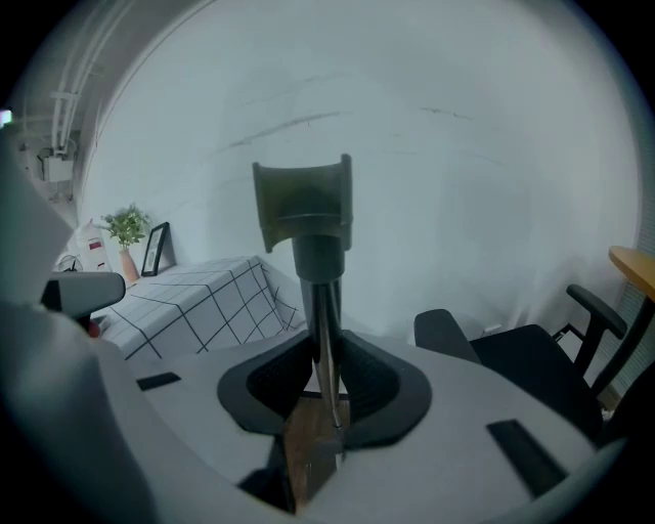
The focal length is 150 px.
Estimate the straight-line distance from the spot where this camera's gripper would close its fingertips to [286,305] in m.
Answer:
0.352

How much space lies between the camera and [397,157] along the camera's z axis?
0.278 m

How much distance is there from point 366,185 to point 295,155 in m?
0.173

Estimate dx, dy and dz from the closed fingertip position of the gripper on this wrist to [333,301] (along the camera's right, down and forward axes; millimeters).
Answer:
(9, -30, -24)

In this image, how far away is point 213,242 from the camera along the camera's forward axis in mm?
402

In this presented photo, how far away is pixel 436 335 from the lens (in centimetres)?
20.7

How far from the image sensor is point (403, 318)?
0.400 metres

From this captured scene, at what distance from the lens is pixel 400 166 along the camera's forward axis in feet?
0.930

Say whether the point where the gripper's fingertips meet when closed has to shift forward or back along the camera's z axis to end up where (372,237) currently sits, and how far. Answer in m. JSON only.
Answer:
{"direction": "forward", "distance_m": 0.236}

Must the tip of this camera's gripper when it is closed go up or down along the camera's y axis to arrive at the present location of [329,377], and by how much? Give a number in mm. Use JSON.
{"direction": "down", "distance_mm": 33}

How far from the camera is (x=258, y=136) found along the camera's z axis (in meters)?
0.294

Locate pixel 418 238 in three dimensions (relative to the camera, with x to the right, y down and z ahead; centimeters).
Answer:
(20.5, -4.5, 32.8)

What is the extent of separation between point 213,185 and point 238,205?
0.353 feet

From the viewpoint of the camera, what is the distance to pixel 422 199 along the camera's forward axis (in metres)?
0.299

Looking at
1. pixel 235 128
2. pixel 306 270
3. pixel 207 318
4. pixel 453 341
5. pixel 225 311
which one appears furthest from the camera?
pixel 235 128

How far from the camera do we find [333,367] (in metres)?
0.095

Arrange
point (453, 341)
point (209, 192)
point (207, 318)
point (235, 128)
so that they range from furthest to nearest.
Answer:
point (209, 192) > point (235, 128) > point (207, 318) > point (453, 341)

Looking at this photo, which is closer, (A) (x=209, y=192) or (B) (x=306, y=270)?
(B) (x=306, y=270)

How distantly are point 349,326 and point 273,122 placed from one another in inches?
22.37

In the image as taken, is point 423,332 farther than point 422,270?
No

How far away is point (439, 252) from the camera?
1.084 ft

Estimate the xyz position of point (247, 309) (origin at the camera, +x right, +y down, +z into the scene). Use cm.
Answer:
(-18.2, 11.3, 31.1)

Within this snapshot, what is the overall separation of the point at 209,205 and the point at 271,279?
0.933ft

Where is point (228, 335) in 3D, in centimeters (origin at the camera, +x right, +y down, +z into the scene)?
(-18.9, 14.4, 24.3)

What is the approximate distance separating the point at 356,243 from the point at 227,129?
45.0 centimetres

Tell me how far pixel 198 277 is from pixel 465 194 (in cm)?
63.8

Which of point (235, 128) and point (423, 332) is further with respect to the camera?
point (235, 128)
